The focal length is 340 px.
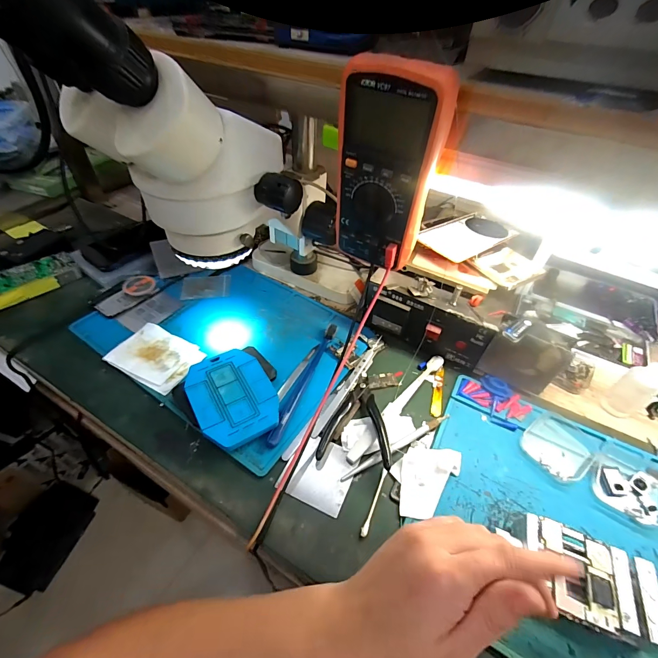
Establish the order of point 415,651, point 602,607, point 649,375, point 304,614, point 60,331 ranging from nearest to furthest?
point 415,651
point 304,614
point 602,607
point 649,375
point 60,331

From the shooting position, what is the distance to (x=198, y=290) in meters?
0.52

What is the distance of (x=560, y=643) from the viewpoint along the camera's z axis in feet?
0.86

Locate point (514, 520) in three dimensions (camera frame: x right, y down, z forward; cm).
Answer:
(17.5, 18.1, 32.1)

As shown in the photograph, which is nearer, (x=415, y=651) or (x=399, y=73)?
(x=415, y=651)

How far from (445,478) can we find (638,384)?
249mm

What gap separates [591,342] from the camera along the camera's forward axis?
486mm

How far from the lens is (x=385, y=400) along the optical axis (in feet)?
1.34

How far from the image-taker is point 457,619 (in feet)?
0.61

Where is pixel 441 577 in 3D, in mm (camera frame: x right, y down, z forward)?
(64, 142, 194)

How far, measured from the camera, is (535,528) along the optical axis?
0.29 metres

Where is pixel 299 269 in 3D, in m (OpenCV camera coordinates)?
(-0.047, -0.095, 0.544)

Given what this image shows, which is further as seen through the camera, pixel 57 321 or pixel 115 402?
pixel 57 321

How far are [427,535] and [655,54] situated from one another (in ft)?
1.16

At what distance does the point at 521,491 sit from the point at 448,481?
0.07 metres

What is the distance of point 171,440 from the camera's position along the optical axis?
360mm

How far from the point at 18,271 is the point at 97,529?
80.3cm

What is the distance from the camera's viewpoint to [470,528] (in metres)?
0.23

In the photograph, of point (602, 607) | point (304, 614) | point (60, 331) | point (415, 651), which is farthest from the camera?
point (60, 331)

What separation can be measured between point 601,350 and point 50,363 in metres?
0.72

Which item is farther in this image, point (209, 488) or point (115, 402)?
point (115, 402)

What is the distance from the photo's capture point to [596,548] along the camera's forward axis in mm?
283

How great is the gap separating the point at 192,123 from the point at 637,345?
62.0 cm
